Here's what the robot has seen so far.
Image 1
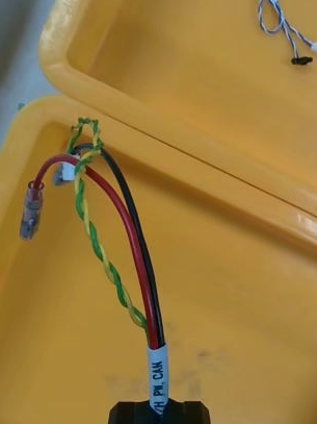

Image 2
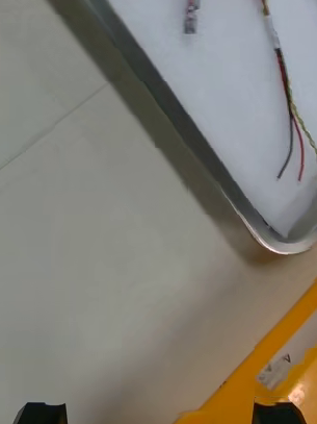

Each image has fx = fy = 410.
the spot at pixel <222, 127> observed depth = 290mm
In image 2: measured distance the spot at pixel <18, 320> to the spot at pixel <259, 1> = 271mm
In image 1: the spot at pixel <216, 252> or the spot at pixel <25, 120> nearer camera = The spot at pixel <25, 120>
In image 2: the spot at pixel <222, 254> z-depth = 301mm
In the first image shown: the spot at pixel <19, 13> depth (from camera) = 285mm
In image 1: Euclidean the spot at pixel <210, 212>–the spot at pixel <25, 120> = 146mm
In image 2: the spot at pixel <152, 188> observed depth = 275mm
